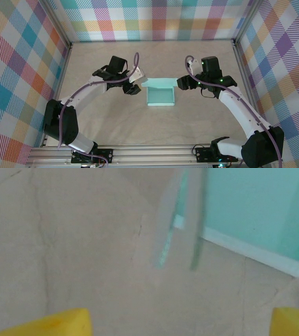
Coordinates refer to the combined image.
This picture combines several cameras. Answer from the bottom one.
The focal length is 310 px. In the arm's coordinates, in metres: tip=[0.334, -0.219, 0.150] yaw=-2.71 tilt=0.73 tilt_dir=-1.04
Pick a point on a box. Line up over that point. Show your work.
Box: at (277, 175)
Spot straight below the gripper: (196, 306)
Offset right in the picture ≈ 0.064 m
Offset up in the picture ≈ 0.096 m
Picture right, in the arm's axes = (cos(yaw), sin(yaw)) = (cos(-2.71), sin(-2.71)) = (-0.908, -0.418)
Picture up, in the arm's axes = (-sin(yaw), cos(yaw)) = (0.418, -0.908)
Move = offset right × picture right + offset up × picture up = 0.064 × (-0.908, -0.418) + 0.096 × (0.418, -0.908) = (-0.018, -0.114) m
Target = tip + move = (0.334, -0.219) + (-0.018, -0.114) = (0.316, -0.333) m
Length of the move = √((-0.018)² + (-0.114)²) = 0.115 m
Lined up before moving (within 0.02 m)? 0.115 ≥ 0.02, so no
